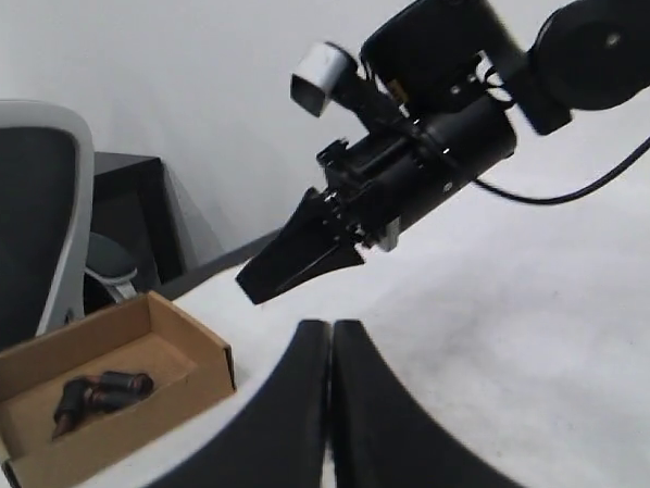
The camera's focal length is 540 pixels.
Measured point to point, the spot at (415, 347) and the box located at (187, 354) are 195 mm apart.
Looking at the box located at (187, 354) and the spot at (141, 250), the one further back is the spot at (141, 250).
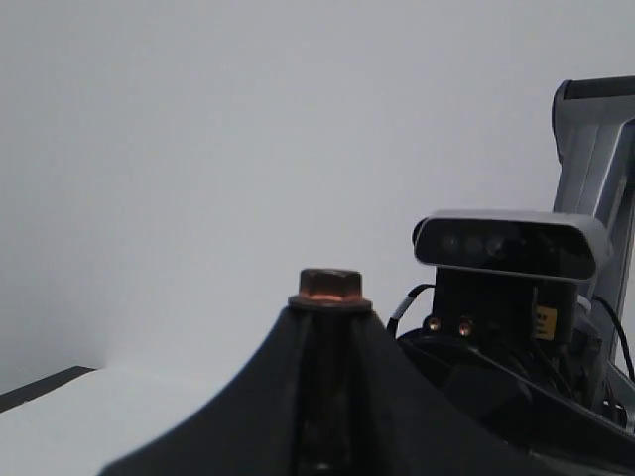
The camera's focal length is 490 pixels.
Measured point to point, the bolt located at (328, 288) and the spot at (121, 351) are 822 mm apart.
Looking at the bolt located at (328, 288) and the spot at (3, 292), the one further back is the spot at (3, 292).
